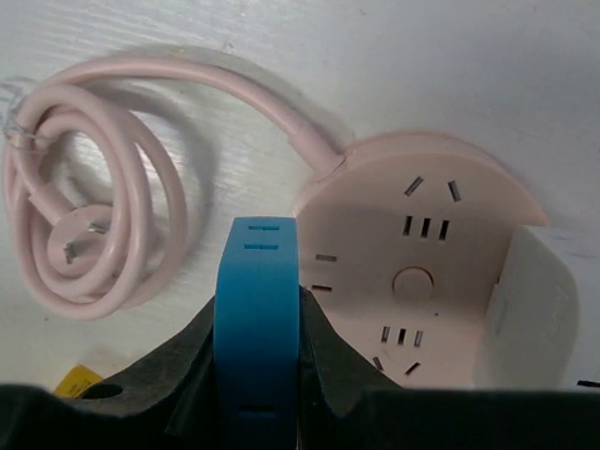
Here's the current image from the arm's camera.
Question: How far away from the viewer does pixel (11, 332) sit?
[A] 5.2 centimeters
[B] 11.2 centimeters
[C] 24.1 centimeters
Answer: [C] 24.1 centimeters

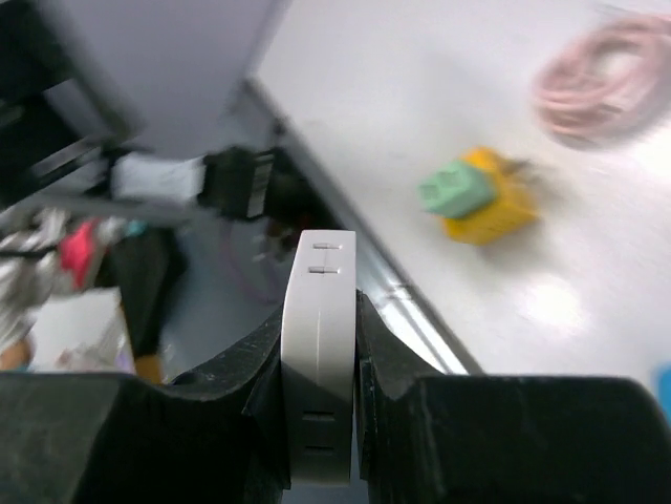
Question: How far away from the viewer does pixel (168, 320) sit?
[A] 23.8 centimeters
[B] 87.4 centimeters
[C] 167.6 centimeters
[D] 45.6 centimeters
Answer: [B] 87.4 centimeters

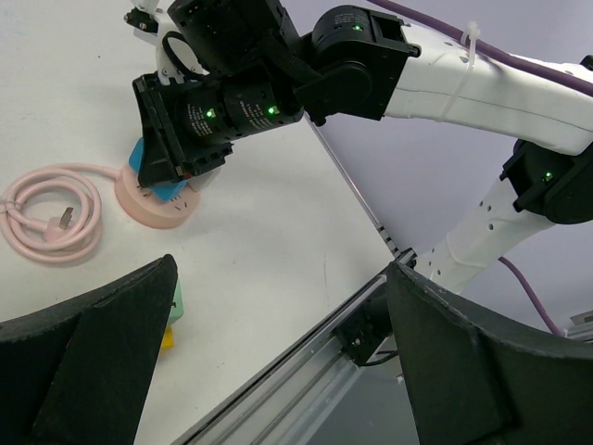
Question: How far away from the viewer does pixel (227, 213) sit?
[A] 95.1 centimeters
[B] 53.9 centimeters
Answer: [B] 53.9 centimeters

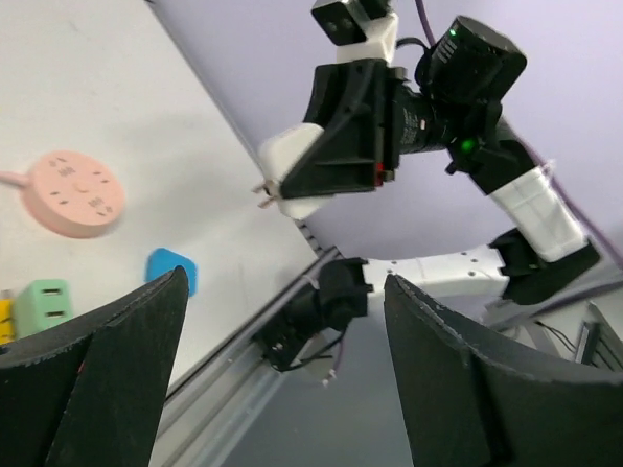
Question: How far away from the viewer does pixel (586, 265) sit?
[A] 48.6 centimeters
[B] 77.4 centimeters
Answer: [A] 48.6 centimeters

